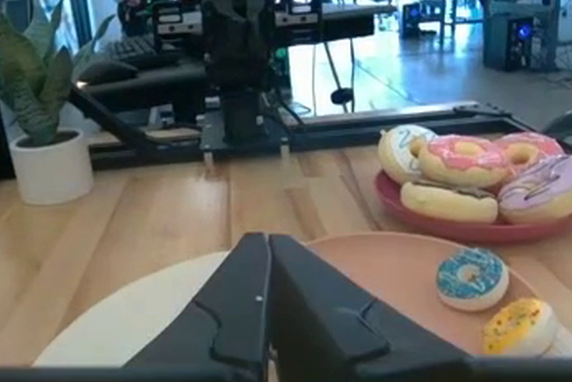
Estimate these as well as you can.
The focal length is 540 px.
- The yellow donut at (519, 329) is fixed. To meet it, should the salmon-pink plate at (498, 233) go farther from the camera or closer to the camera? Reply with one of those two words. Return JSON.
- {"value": "closer"}
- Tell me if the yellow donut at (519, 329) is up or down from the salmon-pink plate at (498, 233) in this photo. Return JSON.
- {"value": "down"}
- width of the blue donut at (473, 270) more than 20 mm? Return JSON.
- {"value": true}
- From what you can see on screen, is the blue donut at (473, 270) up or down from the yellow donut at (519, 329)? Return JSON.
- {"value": "up"}
